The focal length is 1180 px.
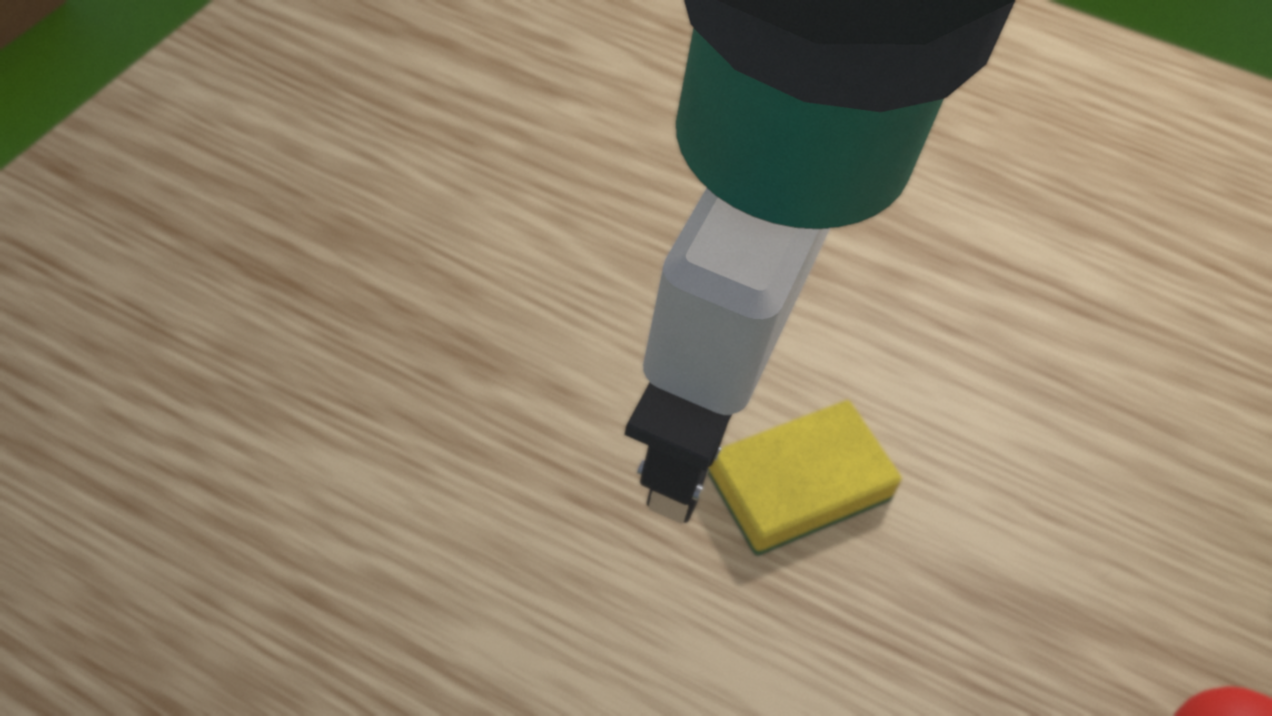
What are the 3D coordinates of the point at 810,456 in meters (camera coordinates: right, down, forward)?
(0.098, 0.055, 0.663)

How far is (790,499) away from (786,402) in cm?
8.5

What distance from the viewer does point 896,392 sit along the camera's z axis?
2.373ft

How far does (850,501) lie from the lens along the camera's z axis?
64.9cm

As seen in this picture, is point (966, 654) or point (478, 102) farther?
point (478, 102)

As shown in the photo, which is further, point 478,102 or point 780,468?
point 478,102

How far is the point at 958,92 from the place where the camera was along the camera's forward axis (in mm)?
890

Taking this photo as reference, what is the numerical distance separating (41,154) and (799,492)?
554 mm

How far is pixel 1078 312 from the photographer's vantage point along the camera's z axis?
0.770 metres

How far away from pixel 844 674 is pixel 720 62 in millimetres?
441

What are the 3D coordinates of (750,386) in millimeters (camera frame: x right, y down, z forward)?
(28, 7, 289)

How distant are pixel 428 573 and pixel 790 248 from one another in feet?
1.367

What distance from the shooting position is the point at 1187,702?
0.579m

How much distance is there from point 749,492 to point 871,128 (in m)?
0.418

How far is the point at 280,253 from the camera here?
0.760 meters

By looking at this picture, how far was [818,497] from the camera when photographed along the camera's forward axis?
0.647 metres

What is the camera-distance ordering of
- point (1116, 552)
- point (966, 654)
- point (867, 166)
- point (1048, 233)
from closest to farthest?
point (867, 166) → point (966, 654) → point (1116, 552) → point (1048, 233)

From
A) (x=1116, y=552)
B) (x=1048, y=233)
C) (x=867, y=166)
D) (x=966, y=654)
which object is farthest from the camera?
(x=1048, y=233)

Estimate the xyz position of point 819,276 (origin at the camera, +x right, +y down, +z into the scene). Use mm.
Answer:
(120, -53, 775)

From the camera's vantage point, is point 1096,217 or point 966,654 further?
point 1096,217

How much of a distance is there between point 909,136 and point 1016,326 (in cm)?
53.8

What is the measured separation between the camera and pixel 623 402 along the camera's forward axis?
70.8 cm

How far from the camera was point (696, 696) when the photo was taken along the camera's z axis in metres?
0.604
